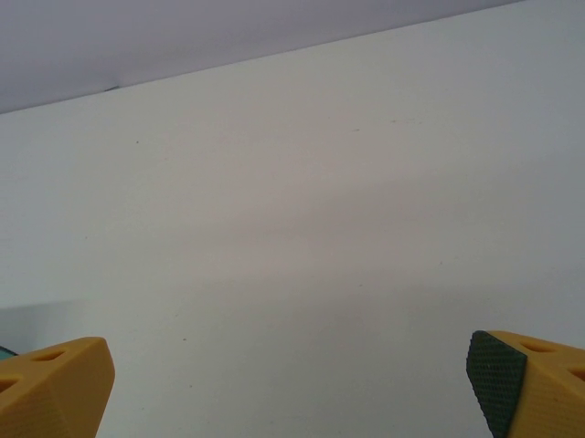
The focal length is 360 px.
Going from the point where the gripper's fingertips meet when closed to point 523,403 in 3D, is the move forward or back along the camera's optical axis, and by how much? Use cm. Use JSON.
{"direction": "back", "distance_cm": 1.9}

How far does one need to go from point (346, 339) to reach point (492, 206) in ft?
0.45

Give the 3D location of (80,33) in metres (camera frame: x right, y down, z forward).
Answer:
(-0.260, -0.226, 0.431)

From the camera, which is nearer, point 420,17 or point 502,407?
point 502,407

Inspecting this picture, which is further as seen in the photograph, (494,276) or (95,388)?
(494,276)

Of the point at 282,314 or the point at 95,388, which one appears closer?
the point at 95,388

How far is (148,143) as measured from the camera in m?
0.38

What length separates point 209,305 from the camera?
0.791 ft

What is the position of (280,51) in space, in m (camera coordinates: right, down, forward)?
(-0.018, -0.212, 0.450)

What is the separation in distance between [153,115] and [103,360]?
1.233ft

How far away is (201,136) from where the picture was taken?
1.199ft

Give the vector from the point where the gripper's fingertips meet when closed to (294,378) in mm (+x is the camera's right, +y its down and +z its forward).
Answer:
(-1, 55, 108)

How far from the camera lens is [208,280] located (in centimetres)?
25.4

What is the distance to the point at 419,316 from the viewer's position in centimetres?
20.9

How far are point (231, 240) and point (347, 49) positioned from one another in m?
0.28

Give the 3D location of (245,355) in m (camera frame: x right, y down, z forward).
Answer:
(-0.030, 0.083, 0.215)

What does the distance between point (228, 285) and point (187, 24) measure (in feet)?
1.12

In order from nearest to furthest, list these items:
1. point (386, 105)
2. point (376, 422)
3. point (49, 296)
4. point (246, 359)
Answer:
point (376, 422) < point (246, 359) < point (49, 296) < point (386, 105)

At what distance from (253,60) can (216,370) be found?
376mm

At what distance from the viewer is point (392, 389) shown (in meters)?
0.19

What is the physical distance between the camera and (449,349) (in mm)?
194

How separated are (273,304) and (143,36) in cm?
38.6

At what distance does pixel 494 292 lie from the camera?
20.7cm

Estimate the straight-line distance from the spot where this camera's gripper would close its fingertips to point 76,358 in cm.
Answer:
5.2

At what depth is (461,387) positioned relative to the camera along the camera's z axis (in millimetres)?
182

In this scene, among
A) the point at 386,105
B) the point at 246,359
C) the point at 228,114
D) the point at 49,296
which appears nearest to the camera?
the point at 246,359

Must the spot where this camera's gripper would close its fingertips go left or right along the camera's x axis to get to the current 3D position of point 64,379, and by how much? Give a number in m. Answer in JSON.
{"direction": "left", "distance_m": 0.050}
